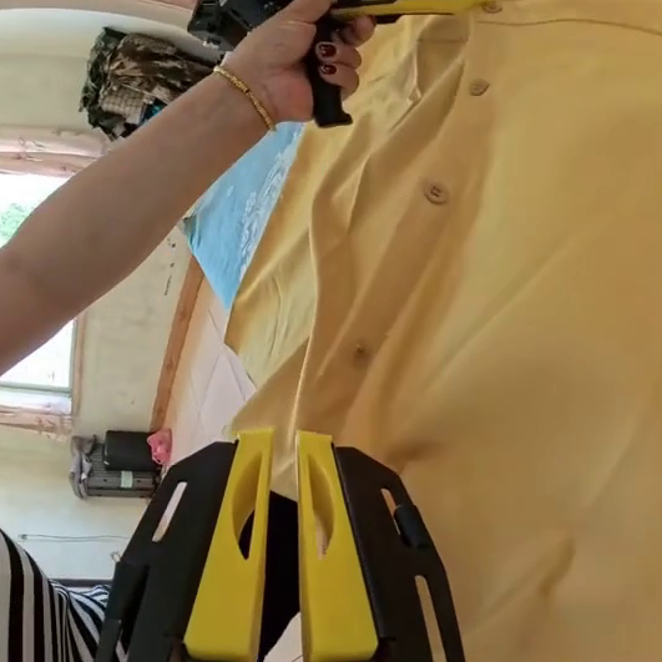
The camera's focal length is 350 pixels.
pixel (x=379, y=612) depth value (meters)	0.05
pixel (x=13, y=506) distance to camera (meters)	2.32
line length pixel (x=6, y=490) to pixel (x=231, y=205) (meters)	4.02
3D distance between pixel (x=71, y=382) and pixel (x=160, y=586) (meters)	4.14
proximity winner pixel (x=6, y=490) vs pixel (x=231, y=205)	pixel (x=231, y=205)
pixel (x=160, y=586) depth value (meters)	0.05
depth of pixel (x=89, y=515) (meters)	2.85
